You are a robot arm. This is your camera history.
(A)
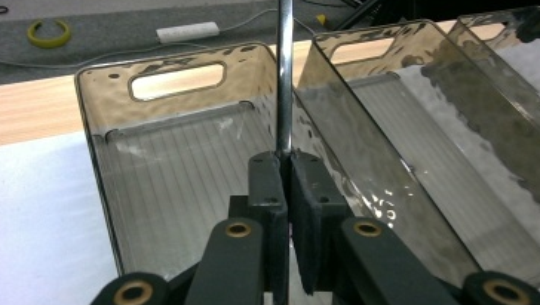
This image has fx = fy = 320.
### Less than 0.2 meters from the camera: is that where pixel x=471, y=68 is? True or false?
false

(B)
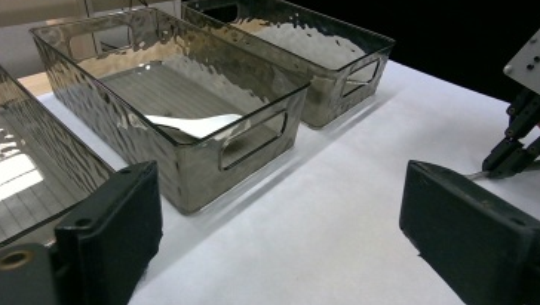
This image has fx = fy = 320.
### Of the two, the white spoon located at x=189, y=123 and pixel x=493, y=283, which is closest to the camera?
pixel x=493, y=283

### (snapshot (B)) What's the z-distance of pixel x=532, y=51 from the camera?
about 0.281 meters

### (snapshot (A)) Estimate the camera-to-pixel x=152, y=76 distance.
about 0.275 meters

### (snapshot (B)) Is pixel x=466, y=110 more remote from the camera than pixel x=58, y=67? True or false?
true

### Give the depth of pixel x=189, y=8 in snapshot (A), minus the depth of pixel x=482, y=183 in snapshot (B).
1.075 meters

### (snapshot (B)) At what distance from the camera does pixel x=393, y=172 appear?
about 0.341 meters

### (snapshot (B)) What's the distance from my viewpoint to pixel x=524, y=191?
about 0.342 meters

